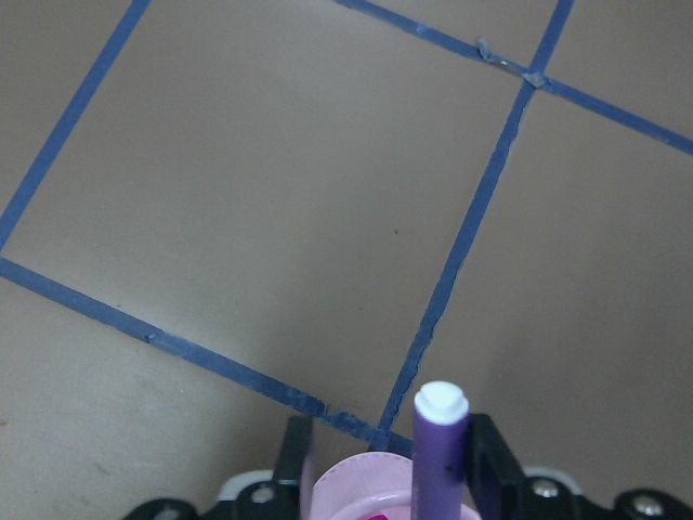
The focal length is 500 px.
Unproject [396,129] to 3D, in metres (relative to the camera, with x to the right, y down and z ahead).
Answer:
(0.029, -0.082, 0.310)

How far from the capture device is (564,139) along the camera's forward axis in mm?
315

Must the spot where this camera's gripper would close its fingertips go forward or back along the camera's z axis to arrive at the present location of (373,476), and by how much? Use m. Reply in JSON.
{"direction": "forward", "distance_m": 0.078}

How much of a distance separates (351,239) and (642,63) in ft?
0.741

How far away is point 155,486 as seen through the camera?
0.267 meters

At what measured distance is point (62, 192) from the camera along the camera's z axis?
0.962ft

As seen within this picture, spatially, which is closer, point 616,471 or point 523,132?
point 616,471

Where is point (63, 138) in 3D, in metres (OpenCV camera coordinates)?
(-0.171, -0.074, 0.299)

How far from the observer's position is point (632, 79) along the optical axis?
1.066 feet

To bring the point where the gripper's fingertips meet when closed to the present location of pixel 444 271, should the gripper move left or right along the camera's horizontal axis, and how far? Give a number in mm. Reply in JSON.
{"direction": "right", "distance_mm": 44}

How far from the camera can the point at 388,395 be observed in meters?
0.281

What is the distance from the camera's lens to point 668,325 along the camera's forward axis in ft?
0.972

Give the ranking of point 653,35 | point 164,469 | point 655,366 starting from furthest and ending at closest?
point 653,35 → point 655,366 → point 164,469

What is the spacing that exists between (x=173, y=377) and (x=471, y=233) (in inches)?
7.47

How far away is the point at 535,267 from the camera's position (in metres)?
0.299

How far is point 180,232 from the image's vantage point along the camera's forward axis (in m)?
0.292

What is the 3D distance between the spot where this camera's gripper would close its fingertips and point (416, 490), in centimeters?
2.3

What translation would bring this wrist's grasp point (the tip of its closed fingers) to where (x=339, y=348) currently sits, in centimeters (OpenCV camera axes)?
(-1.8, -0.9, 12.4)

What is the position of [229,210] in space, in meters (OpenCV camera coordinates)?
(-0.071, -0.030, 0.296)

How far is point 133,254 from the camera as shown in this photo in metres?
0.289

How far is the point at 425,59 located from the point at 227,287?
18.9 cm

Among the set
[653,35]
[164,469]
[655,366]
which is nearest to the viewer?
[164,469]

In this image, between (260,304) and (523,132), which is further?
(523,132)

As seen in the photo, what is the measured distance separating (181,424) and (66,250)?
0.119 meters

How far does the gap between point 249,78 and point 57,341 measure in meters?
0.190

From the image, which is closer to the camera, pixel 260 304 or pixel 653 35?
pixel 260 304

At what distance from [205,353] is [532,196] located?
0.214 m
